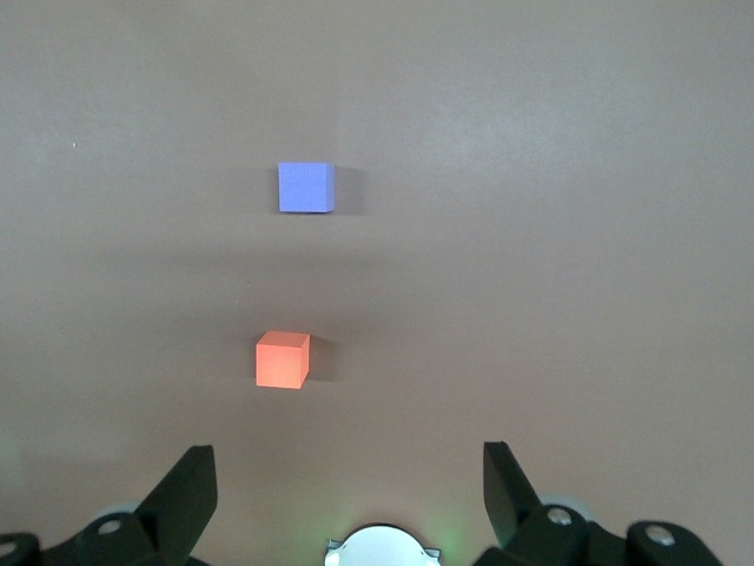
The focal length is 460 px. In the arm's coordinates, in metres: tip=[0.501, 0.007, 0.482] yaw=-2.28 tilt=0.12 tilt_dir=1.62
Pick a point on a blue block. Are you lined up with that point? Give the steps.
Blue block: pixel (308, 183)
Going straight down, the gripper lands at: (399, 259)
Gap right in the picture ~ -0.109 m
Gap up in the picture ~ 0.104 m
Picture right, in the arm's axes = (cos(yaw), sin(yaw)) = (cos(-2.28), sin(-2.28)) = (-0.651, -0.759)
Picture up, in the arm's axes = (-sin(yaw), cos(yaw)) = (0.759, -0.651)
Move = gap right * picture right + gap up * picture up = -0.109 * (-0.651, -0.759) + 0.104 * (0.759, -0.651) = (0.150, 0.015) m
Goal = tip + move = (0.501, 0.007) + (0.150, 0.015) = (0.651, 0.022) m
Length of the move = sqrt(0.150**2 + 0.015**2) = 0.151 m
Lined up (within 0.02 m)? 0.151 >= 0.02, so no
